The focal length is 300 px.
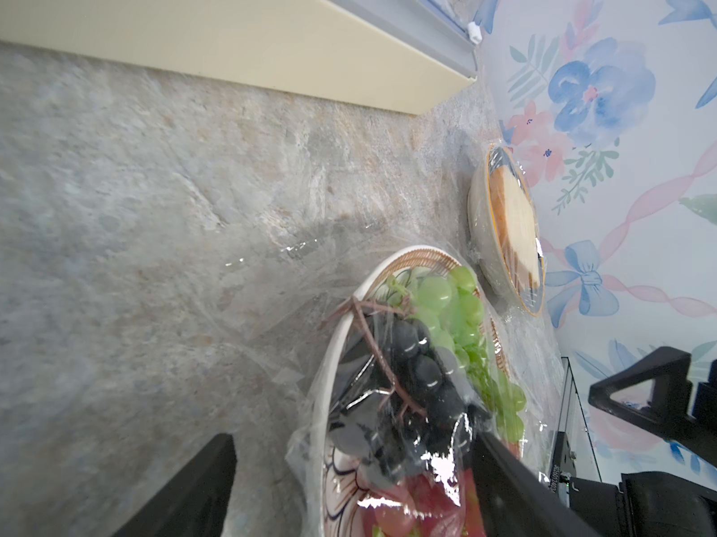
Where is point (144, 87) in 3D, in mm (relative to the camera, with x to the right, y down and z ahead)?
(-82, -65, 115)

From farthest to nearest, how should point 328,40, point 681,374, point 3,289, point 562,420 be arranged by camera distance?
point 562,420 → point 681,374 → point 328,40 → point 3,289

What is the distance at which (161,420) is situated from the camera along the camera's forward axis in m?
0.099

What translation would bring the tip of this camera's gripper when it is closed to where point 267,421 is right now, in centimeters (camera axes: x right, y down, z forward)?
(-3.8, 0.9, 3.2)

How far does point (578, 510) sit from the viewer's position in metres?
0.366

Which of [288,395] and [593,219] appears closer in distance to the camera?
[288,395]

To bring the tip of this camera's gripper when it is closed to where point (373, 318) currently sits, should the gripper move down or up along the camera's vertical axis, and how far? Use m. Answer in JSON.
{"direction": "up", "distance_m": 0.032}

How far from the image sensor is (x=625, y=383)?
22.9cm

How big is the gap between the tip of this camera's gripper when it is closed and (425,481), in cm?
5.0

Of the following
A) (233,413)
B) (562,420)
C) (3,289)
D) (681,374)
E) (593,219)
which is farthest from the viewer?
(593,219)

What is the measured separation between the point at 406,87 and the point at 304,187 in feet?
0.383

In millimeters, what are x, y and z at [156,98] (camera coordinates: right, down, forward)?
(-79, -62, 118)

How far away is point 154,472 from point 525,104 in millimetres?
725

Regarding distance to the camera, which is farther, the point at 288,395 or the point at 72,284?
the point at 288,395

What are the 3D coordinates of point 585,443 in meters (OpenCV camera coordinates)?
(0.462, 0.335, 0.612)

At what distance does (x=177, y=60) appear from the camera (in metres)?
0.117

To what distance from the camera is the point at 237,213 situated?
0.439ft

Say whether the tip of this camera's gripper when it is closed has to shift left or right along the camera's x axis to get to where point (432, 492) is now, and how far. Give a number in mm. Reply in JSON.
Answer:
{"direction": "right", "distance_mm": 32}

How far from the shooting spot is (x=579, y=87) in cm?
54.0

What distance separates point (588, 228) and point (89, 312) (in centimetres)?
71.5

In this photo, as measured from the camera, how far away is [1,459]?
73mm

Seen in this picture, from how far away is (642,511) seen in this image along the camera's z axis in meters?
0.333

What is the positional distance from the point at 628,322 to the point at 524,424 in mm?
378

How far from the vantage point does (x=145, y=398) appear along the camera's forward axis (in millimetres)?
97

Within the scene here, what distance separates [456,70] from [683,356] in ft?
0.877

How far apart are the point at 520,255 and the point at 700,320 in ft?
1.446
